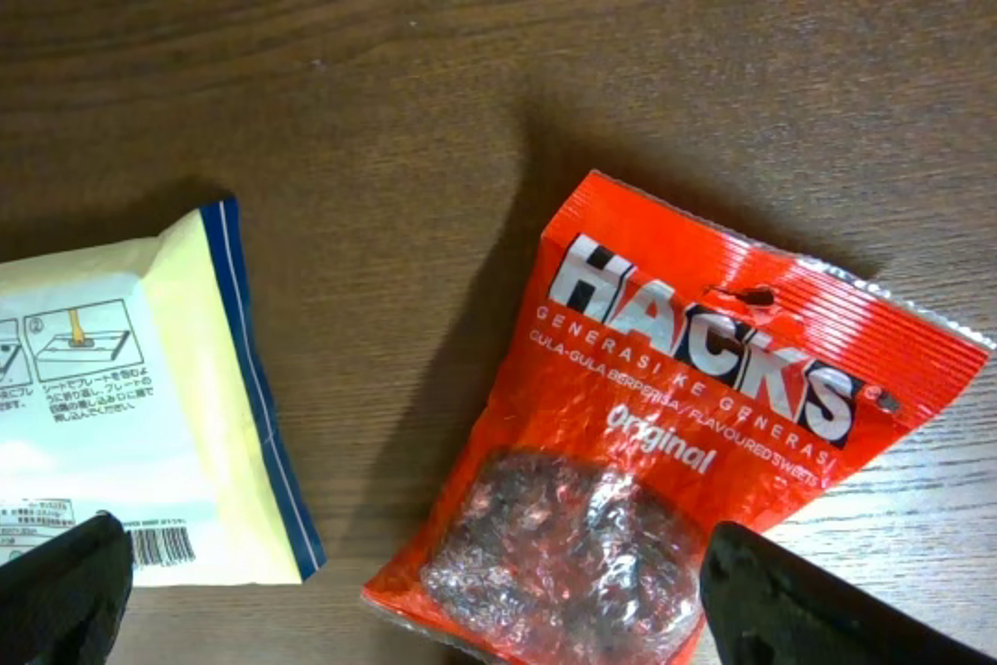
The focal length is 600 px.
The horizontal offset in the image from the tool tip to the snack bag at [720, 370] is 8.0 cm right.
Moving straight along its axis, the tool tip reaches the level of the snack bag at [720, 370] after 6.6 cm.
